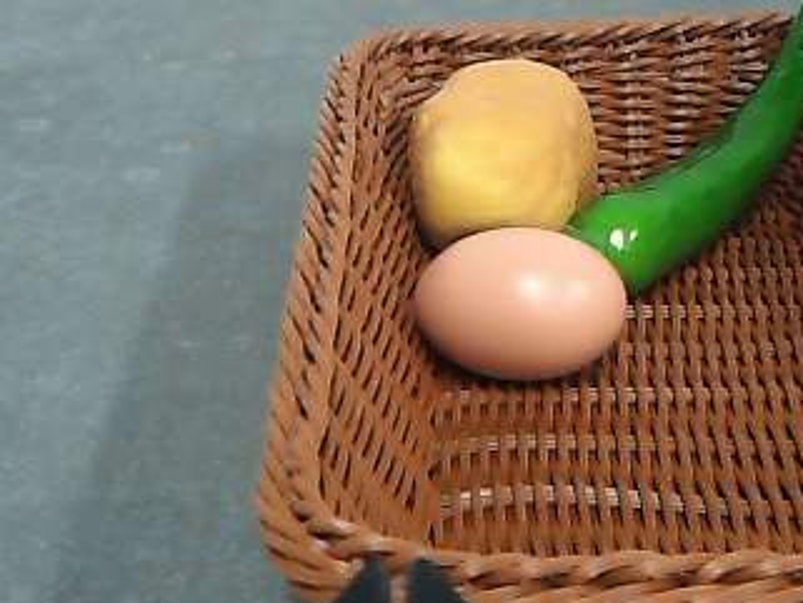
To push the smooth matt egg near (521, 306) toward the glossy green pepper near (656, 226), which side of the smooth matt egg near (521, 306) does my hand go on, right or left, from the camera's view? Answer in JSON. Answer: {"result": "left"}
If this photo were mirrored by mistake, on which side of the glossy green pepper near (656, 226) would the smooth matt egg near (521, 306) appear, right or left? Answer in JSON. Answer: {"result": "right"}
